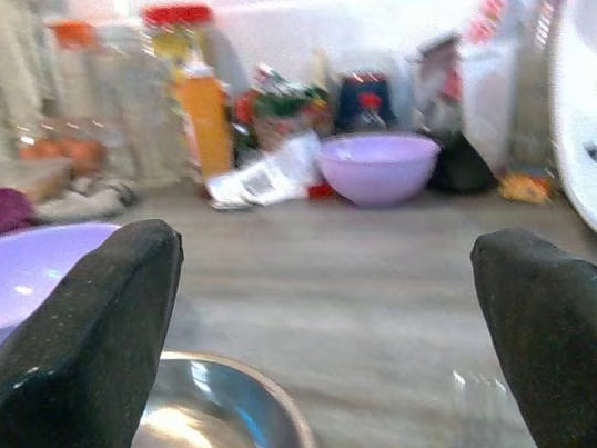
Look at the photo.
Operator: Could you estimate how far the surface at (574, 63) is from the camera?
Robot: That's 0.373 m.
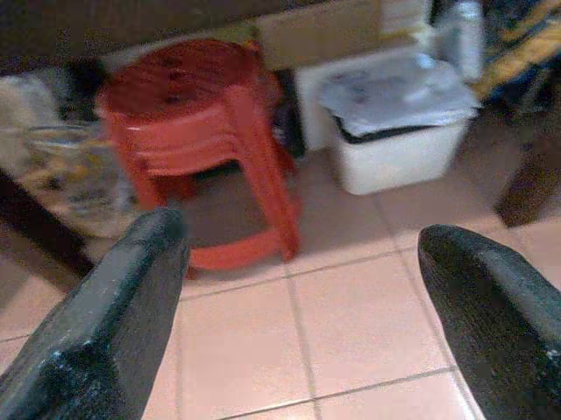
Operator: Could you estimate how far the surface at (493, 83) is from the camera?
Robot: That's 0.913 m.
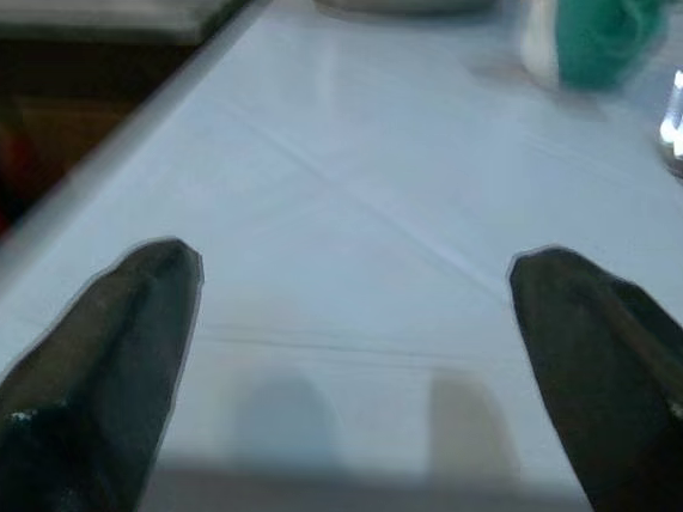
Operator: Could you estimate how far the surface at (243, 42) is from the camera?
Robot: That's 0.413 m.
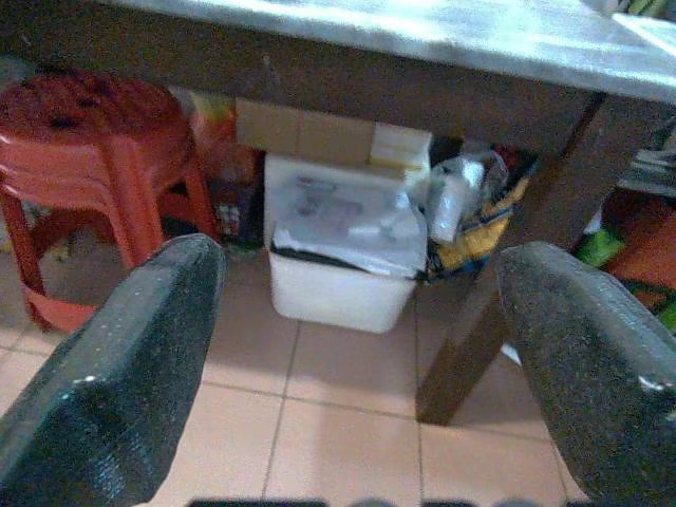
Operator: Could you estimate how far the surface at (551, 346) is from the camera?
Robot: That's 0.080 m.
